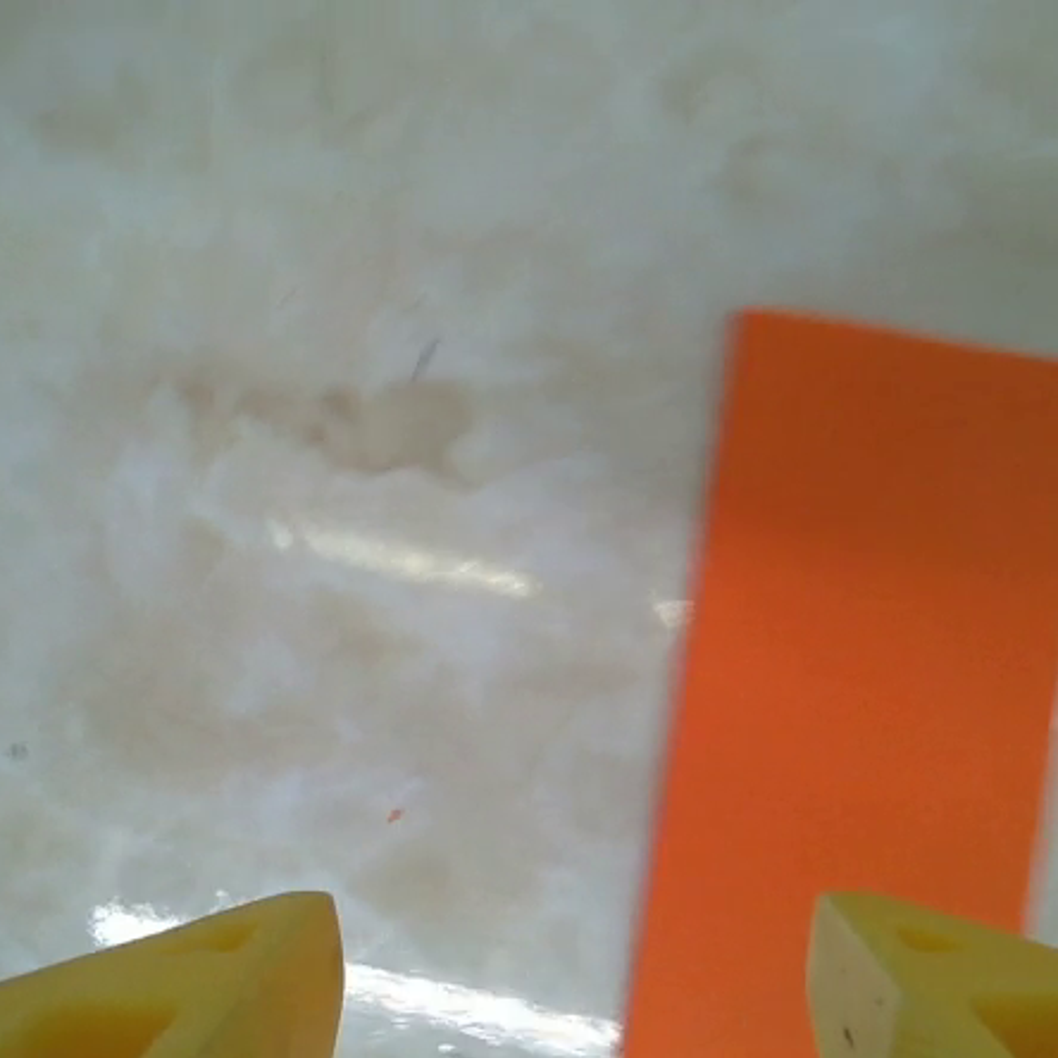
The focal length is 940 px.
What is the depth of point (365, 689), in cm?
23.6
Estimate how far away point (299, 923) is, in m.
0.082
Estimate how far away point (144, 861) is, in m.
0.237
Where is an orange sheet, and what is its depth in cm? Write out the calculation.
Location: (875, 666)
Opposite edges: (680, 693), (1047, 752)
Span in the image = sqrt((1047 - 680)**2 + (752 - 693)**2) = 372 px
Real span ~ 9.4 cm
Distance from the camera = focal length * real span / span in the image = 940 * 9.4 / 372 = 23.8 cm
